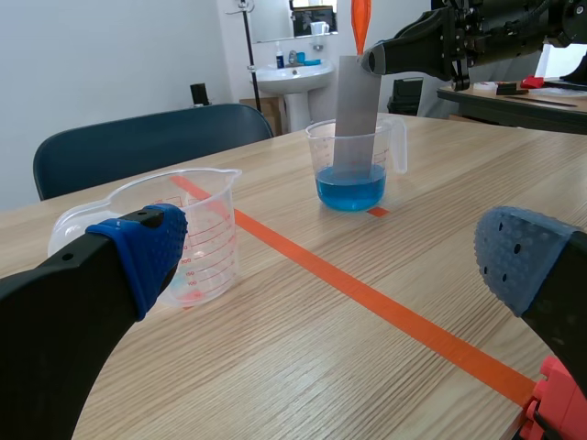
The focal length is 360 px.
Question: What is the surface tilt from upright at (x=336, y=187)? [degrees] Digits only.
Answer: 3

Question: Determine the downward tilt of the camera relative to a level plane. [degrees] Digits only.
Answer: 26

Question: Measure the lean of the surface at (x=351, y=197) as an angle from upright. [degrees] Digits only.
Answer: 6

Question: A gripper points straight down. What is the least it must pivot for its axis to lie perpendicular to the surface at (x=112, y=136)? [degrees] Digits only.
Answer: 56

